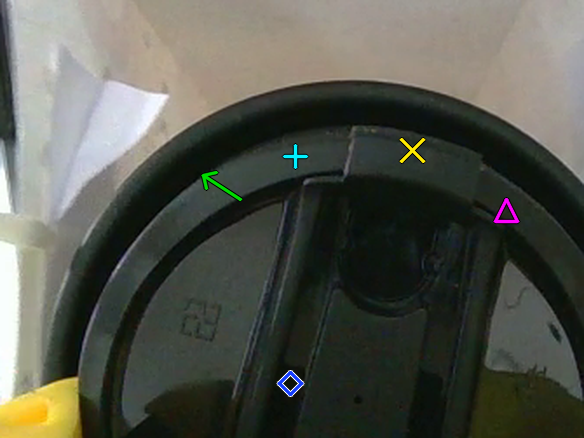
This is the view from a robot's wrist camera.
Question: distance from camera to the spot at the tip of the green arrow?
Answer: ~3.7 in.

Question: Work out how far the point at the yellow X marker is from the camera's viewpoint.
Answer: ~3.2 in.

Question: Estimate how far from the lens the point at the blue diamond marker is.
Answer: ~3.2 in.

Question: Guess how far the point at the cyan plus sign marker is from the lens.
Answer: ~3.3 in.

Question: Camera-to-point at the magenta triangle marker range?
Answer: ~3.3 in.

